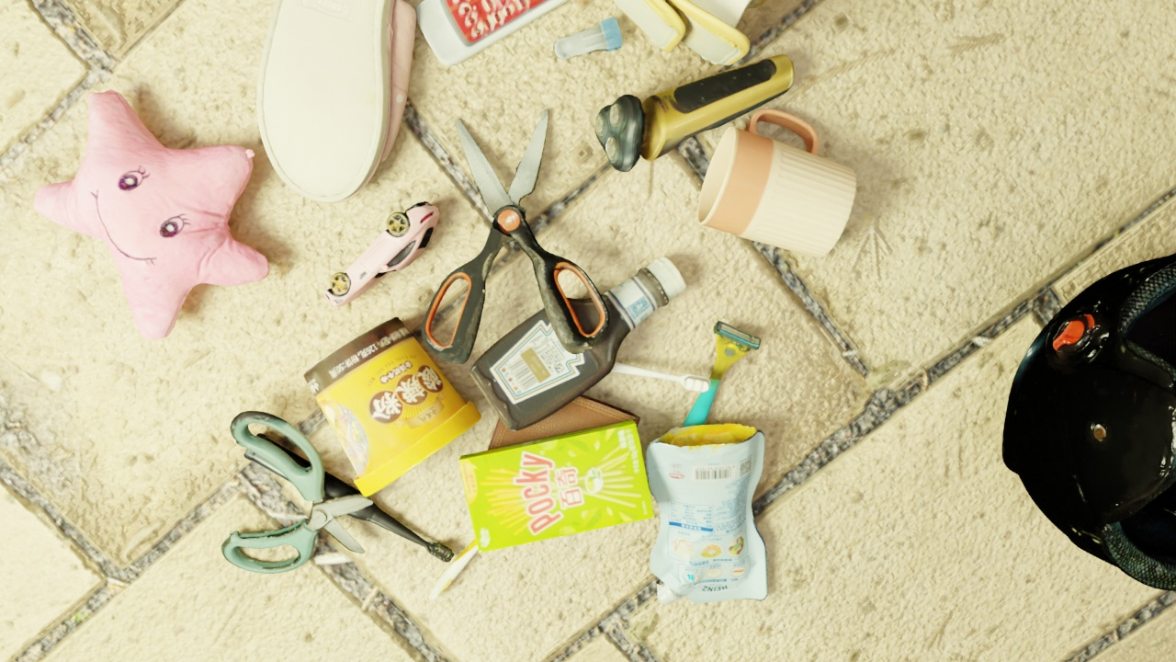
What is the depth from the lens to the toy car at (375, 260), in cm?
71.5
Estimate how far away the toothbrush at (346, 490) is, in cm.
77.9
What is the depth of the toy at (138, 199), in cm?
69.3
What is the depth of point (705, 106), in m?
0.657
